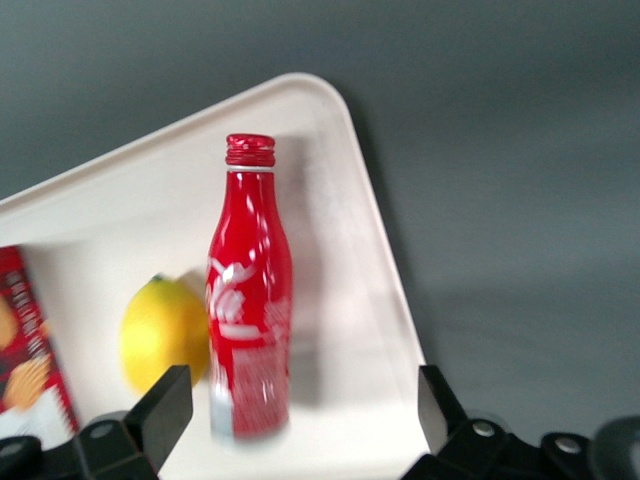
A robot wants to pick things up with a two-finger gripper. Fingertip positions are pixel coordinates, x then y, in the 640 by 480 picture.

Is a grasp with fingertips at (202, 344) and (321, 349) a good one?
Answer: Yes

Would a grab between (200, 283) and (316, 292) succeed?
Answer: Yes

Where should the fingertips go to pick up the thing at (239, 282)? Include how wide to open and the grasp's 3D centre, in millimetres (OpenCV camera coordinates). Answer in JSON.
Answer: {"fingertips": [[206, 254], [310, 335]], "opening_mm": 84, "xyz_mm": [-42, 33, 241]}

